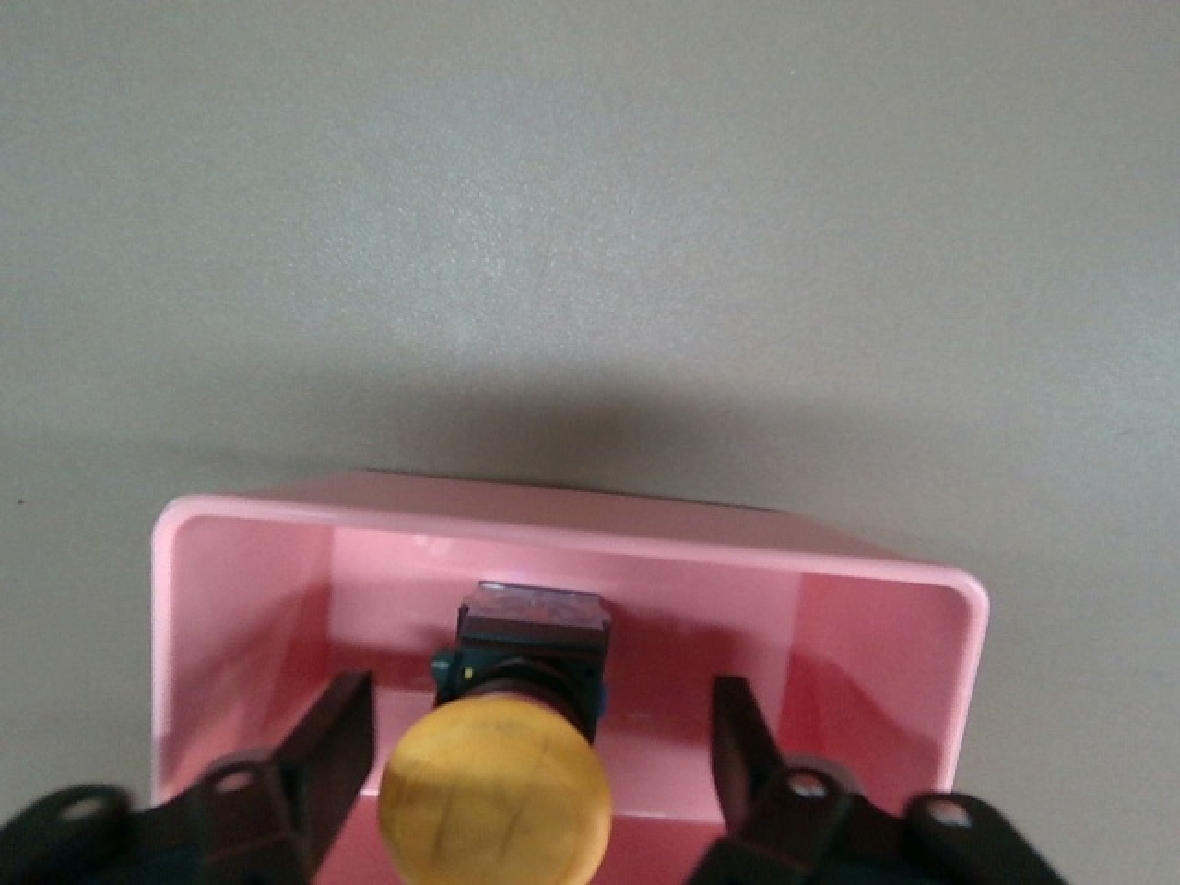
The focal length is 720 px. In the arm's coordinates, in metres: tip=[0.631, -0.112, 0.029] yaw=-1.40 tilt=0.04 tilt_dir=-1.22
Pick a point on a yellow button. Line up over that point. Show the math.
Yellow button: pixel (495, 799)
Going straight down, the gripper lands at: (547, 705)
Offset right in the picture ≈ -0.007 m
Offset up in the picture ≈ 0.009 m (measured in the arm's xy plane; from this camera angle, the point appears below the landing spot)
Picture right, in the arm's axes = (cos(yaw), sin(yaw)) = (cos(-1.40), sin(-1.40)) = (0.170, -0.985)
Picture up, in the arm's axes = (-sin(yaw), cos(yaw)) = (0.985, 0.170)
Move = offset right × picture right + offset up × picture up = -0.007 × (0.170, -0.985) + 0.009 × (0.985, 0.170) = (0.008, 0.008) m
New position = tip + move = (0.631, -0.112) + (0.008, 0.008) = (0.639, -0.104) m
Distance to move = √(0.008² + 0.008²) = 0.011 m
Lined up to begin with (within 0.02 m)? 0.011 < 0.02, so yes
